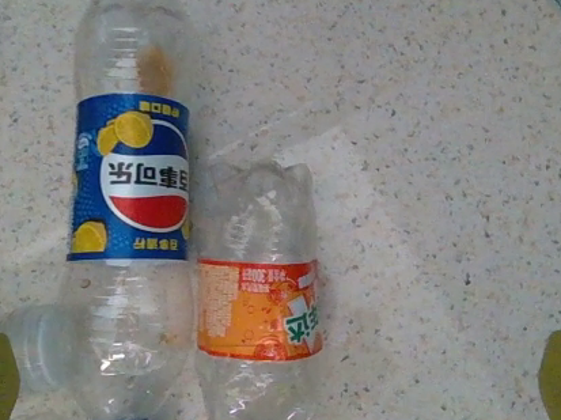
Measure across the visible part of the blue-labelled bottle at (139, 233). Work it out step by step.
Physical size ≈ 5.3 cm
Edge pixels: (71, 233), (188, 233)
Apparent size = 188 - 71 = 117 px
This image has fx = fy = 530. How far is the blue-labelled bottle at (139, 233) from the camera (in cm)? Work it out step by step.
Depth = focal length · physical size / apparent size = 530 · 5.3 / 117 = 24.0 cm
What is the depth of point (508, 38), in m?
0.31
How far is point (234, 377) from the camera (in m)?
0.23
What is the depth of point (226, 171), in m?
0.25
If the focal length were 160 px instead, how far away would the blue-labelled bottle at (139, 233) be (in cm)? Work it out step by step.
Depth = focal length · physical size / apparent size = 160 · 5.3 / 117 = 7.2 cm
